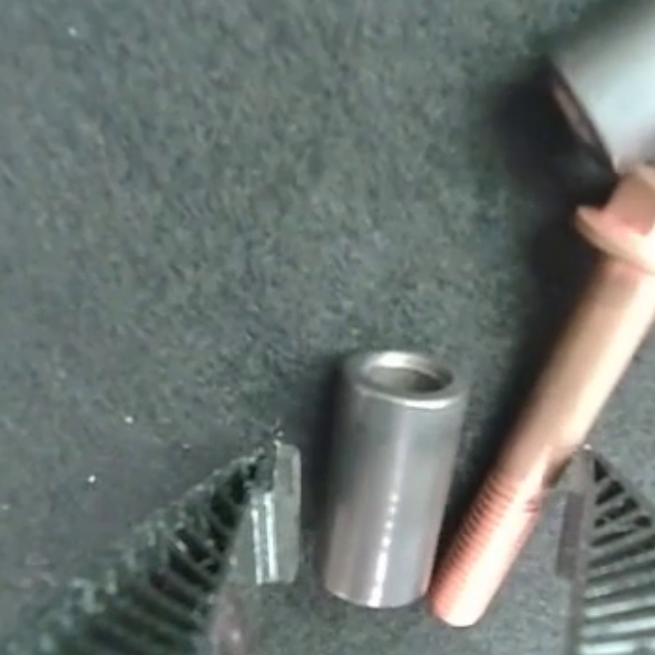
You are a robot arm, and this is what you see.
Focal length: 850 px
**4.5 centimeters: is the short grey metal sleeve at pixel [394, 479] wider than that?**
No

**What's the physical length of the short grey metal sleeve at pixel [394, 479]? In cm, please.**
4.1 centimeters

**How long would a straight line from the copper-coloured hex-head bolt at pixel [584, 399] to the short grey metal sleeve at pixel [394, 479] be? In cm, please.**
3.1 centimeters

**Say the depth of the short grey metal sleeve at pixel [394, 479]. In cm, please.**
12.8 centimeters

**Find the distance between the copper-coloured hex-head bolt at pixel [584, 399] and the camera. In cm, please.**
12.9 centimeters

